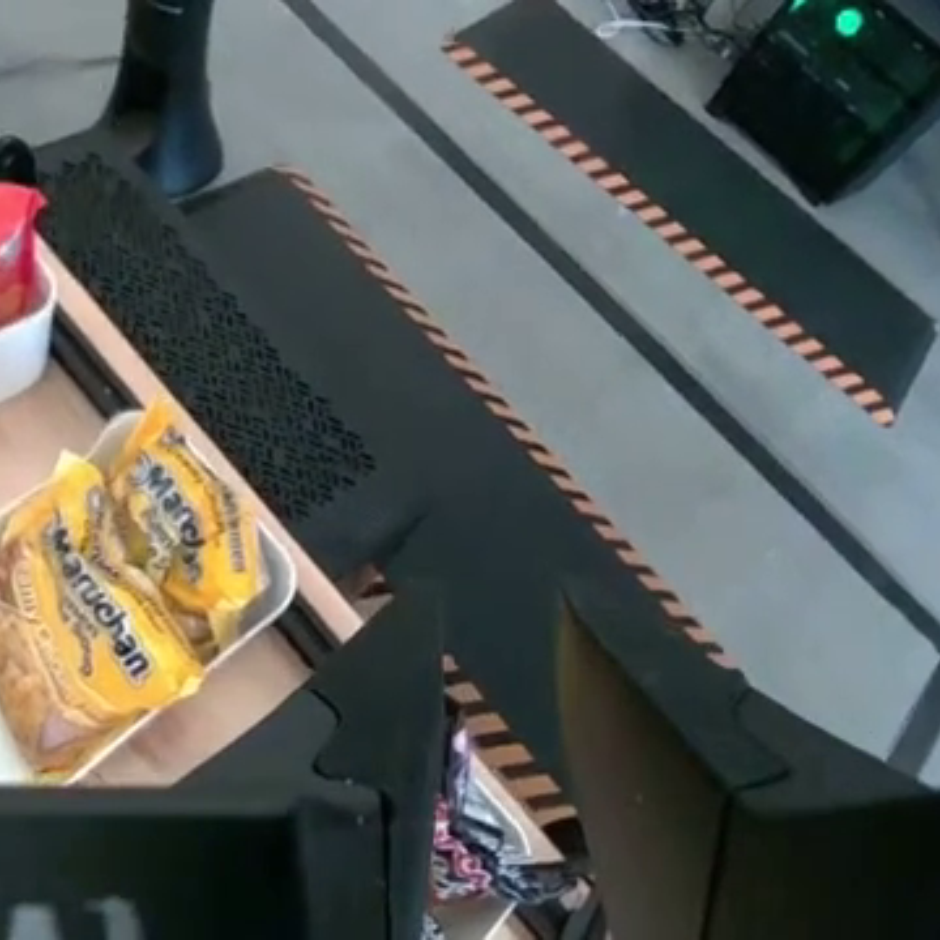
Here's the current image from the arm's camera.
Set the gripper width for the yellow noodle packet at (x=194, y=547): how wide is it? -> Roughly 5.9 centimeters.
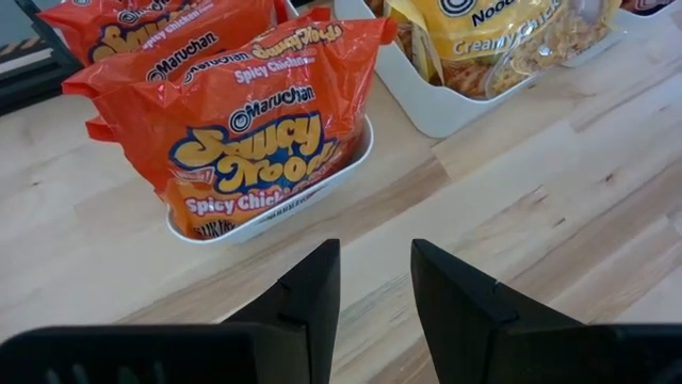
Set the gripper width for the packet at (x=236, y=133): how wide is it? -> Roughly 8.1 centimeters.
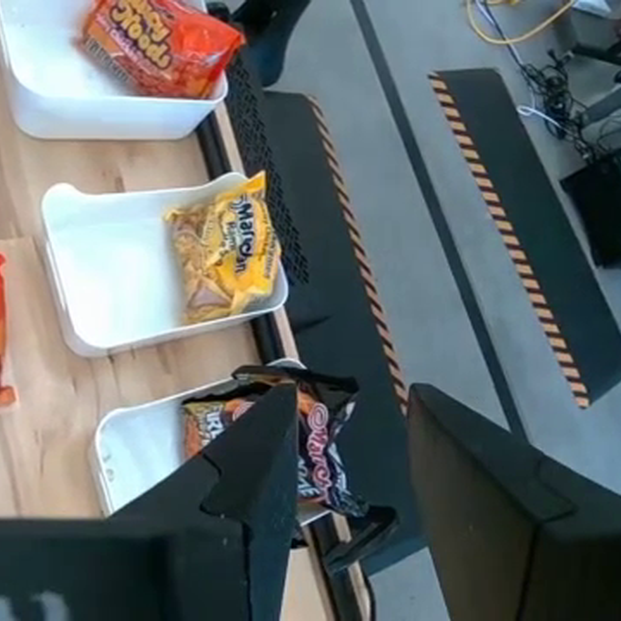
Set the gripper width for the yellow packet at (x=223, y=235): how wide is it? -> Roughly 9.7 centimeters.
